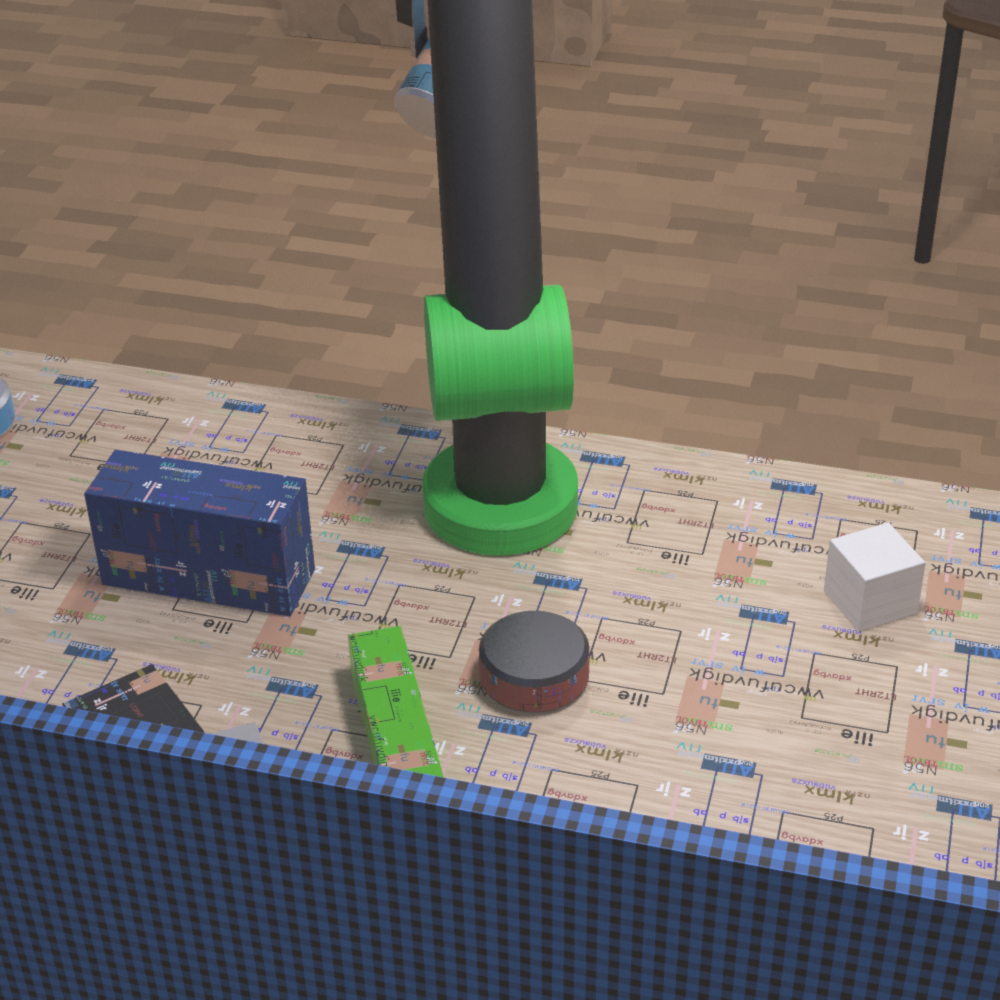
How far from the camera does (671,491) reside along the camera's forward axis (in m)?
1.644

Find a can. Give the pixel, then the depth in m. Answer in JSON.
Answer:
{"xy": [534, 661], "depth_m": 1.430}

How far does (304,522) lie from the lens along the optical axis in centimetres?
152.3

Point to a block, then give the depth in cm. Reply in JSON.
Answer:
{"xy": [874, 576], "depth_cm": 146.9}

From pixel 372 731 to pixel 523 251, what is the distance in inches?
15.28

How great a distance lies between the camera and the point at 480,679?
4.779ft

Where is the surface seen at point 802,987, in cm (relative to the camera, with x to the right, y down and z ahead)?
(16.2, 26.2, 101.4)

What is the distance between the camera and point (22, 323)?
3122mm

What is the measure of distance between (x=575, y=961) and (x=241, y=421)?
31.88 inches

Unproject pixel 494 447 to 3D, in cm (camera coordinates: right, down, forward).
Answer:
(-0.4, -4.3, 154.1)

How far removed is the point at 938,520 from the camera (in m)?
1.607

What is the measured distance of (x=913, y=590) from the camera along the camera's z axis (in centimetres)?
149.6

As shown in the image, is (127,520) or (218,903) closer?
(218,903)

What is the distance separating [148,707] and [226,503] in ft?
0.582

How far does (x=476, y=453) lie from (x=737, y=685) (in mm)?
288

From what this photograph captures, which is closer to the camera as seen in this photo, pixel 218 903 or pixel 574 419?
pixel 218 903

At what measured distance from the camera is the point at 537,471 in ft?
5.171

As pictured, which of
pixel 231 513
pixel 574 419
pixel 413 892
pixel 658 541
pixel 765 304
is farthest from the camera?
pixel 765 304

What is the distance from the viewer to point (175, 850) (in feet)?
3.557
